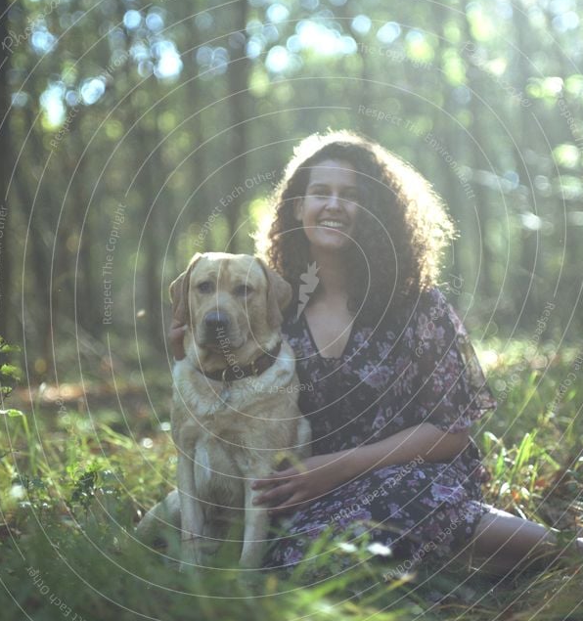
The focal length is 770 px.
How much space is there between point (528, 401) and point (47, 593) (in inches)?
160

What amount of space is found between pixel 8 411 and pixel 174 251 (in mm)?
14729

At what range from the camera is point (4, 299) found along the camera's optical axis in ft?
29.5

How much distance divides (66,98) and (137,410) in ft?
12.3

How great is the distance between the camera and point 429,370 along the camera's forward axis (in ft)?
14.0

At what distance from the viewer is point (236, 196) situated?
8.45 meters

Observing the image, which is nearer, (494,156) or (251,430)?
(251,430)

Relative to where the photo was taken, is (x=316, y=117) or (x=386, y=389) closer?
(x=386, y=389)

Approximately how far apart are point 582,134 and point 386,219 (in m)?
7.94

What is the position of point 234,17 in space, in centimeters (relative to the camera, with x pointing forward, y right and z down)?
(1264, -94, -481)

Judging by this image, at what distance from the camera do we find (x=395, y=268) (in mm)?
4475

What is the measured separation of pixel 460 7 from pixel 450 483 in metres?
8.89

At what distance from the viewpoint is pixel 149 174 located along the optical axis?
1555 cm

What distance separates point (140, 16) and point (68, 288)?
6.20 metres

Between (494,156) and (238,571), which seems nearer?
(238,571)

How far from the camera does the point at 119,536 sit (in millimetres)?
3838

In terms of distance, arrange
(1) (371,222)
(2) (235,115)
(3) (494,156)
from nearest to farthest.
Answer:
(1) (371,222), (2) (235,115), (3) (494,156)

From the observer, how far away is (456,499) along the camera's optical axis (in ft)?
13.3

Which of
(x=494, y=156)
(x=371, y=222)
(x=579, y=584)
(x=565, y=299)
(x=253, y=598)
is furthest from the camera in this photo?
(x=494, y=156)

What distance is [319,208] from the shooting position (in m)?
4.29

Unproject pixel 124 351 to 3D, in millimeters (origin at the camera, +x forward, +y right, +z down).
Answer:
(13874, -2998, 740)

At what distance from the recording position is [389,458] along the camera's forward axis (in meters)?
4.07

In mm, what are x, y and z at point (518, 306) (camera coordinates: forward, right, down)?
(11742, 3499, -60)
